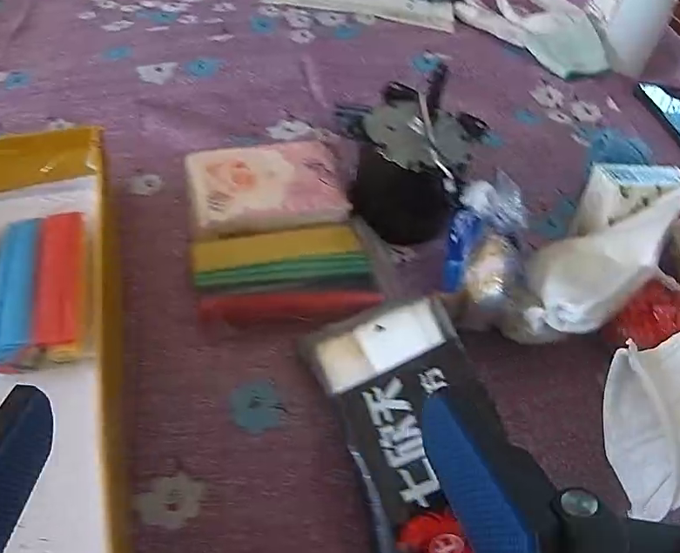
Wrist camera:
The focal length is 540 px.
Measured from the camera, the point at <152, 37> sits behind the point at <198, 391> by 7.6 inches.
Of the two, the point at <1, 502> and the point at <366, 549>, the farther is the point at <366, 549>.
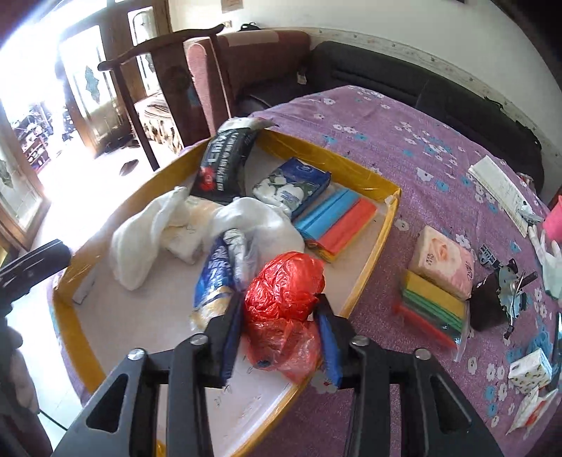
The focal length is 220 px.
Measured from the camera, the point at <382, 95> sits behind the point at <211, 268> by 12.1 inches.
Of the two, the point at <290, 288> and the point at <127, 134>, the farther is the point at <127, 134>.
